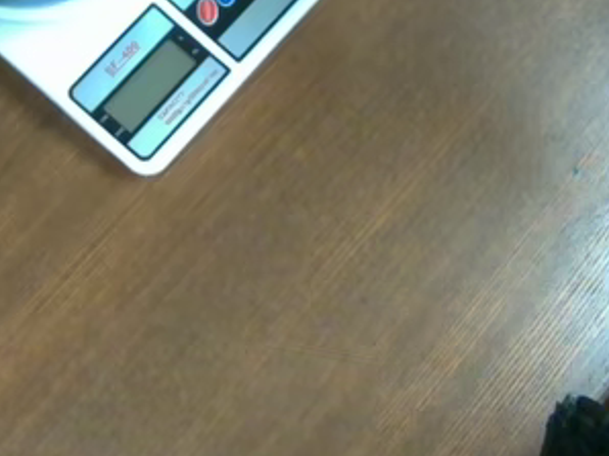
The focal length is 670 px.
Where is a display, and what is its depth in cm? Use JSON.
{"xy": [137, 97], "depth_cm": 34.8}
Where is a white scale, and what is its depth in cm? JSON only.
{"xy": [144, 50], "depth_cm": 35.1}
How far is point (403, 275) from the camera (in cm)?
34.9
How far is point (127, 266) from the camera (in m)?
0.35
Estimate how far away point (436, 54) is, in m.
0.38
